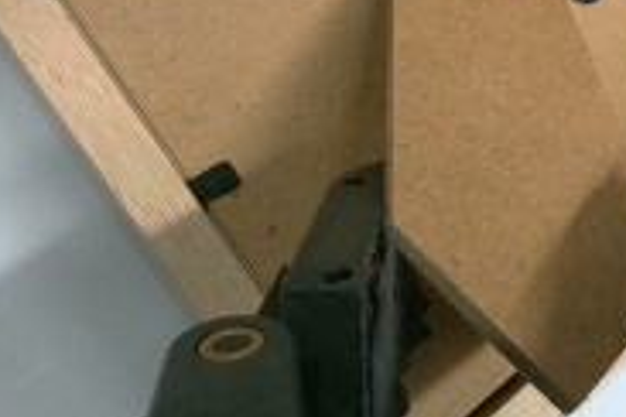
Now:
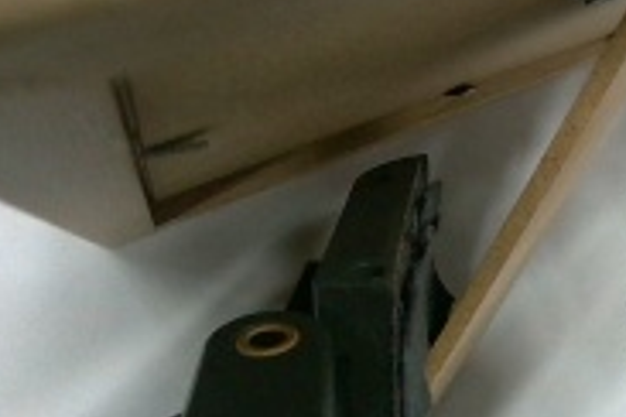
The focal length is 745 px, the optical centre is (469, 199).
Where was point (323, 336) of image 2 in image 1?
on the gripper
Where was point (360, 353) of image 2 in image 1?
on the gripper
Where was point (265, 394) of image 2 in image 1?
on the gripper
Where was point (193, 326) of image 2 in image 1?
out of view
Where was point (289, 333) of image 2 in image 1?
on the gripper
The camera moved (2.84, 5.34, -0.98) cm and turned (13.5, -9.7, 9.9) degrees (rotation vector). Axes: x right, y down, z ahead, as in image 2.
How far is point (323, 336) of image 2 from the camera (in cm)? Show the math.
Same point in image 1: it moves with the camera, so can't triangulate
Depth by eye ≈ 6.9 cm
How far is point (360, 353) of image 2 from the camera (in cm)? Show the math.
Same point in image 1: it moves with the camera, so can't triangulate
Depth by eye ≈ 7.2 cm
